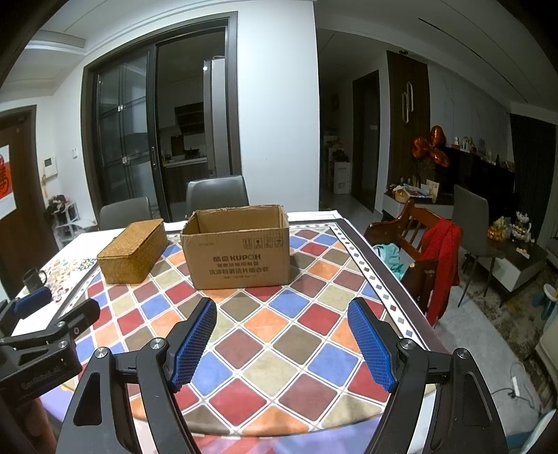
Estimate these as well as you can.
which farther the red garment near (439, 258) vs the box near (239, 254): The red garment
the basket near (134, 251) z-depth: 47.6 cm
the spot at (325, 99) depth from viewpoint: 365.6 cm
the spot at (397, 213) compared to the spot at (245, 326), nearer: The spot at (245, 326)
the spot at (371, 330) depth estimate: 8.8 cm
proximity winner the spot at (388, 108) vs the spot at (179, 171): The spot at (388, 108)
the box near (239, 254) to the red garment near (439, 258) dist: 66.0 cm
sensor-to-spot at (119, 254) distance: 46.0 cm
